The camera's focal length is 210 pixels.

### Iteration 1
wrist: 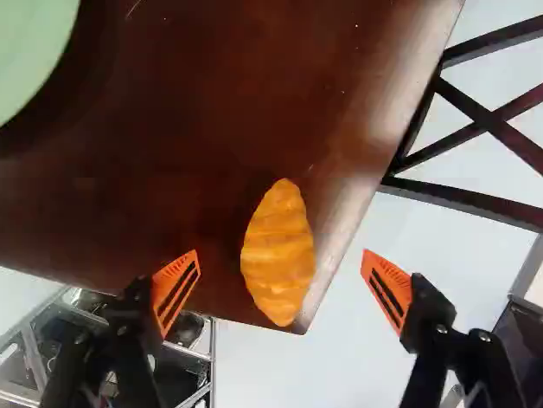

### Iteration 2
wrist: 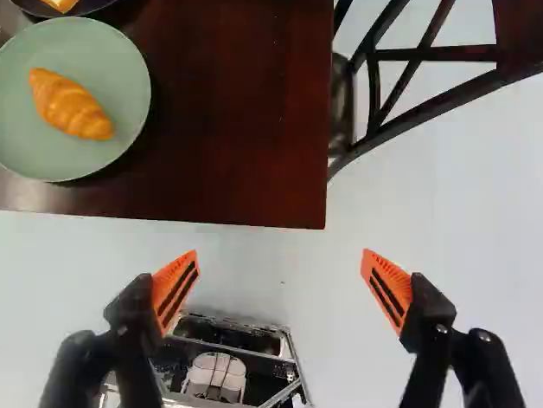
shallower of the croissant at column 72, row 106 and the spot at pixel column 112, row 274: The croissant at column 72, row 106
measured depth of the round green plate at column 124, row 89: 319 millimetres
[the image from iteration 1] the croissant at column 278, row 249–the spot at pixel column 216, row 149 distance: 99 millimetres
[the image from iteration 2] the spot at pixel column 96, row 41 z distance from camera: 323 millimetres
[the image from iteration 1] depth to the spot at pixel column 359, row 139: 209 millimetres
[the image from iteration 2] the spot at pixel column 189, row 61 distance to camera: 344 millimetres
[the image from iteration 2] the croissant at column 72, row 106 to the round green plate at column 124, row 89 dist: 72 millimetres
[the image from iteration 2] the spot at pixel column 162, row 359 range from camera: 639 millimetres
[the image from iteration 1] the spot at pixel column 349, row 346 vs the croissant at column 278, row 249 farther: The spot at pixel column 349, row 346
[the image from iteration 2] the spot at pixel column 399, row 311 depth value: 119 millimetres
